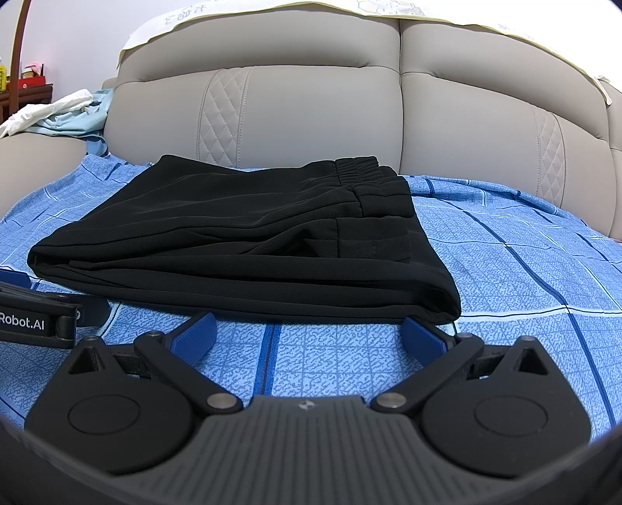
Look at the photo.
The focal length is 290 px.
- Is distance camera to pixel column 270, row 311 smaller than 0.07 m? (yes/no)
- No
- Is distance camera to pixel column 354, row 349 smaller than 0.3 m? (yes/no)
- Yes
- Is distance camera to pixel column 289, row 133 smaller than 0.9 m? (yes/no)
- Yes
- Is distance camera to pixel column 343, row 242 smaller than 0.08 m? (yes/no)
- No
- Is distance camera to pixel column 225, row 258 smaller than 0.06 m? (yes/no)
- No
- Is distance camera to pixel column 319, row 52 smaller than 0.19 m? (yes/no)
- No
